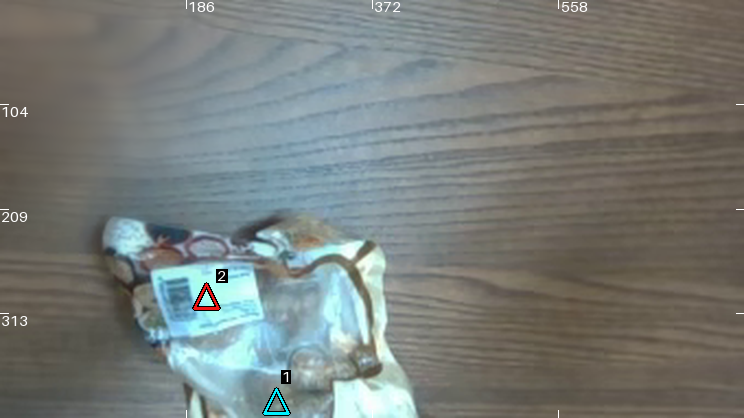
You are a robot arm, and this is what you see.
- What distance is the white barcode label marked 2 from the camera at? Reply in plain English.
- That's 349mm.
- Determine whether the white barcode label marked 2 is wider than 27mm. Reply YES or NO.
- YES
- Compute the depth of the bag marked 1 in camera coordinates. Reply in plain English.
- 377mm or so.
